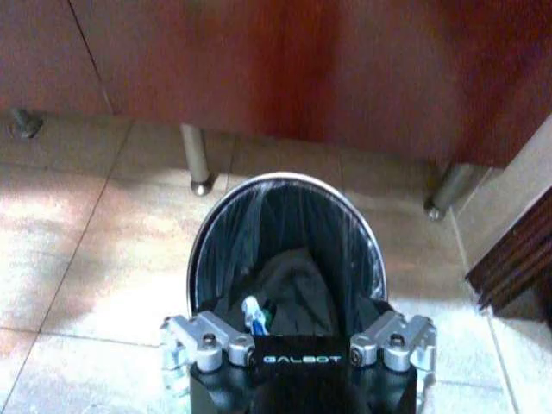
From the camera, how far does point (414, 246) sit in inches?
27.33

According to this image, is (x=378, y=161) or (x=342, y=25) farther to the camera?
(x=378, y=161)

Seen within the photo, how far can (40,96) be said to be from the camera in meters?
0.54

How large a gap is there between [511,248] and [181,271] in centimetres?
67.4

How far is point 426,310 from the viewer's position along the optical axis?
2.035 feet

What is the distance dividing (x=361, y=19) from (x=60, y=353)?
693 millimetres

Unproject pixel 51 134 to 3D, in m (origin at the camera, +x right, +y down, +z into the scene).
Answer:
(-0.641, -0.171, 0.790)

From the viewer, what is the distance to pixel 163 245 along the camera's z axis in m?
0.66

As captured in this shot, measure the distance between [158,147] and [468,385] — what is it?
2.781 ft

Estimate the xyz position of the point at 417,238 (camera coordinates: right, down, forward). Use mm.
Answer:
(349, 44, 705)

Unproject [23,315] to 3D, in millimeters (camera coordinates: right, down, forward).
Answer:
(-513, 151, 566)

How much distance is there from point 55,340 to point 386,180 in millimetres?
816

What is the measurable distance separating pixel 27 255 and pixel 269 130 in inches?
22.79

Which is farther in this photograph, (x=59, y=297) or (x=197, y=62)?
(x=59, y=297)

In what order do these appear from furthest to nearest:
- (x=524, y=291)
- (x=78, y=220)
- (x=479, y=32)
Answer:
(x=78, y=220) > (x=524, y=291) > (x=479, y=32)

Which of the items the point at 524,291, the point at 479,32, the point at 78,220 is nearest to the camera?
the point at 479,32

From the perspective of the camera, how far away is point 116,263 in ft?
2.06

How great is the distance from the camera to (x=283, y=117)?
20.83 inches

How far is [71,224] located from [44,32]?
1.108ft

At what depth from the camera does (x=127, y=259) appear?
635 mm

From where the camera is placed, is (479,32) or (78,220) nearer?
(479,32)

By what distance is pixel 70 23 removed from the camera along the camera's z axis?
1.471ft

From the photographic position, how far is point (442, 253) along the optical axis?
0.69 m
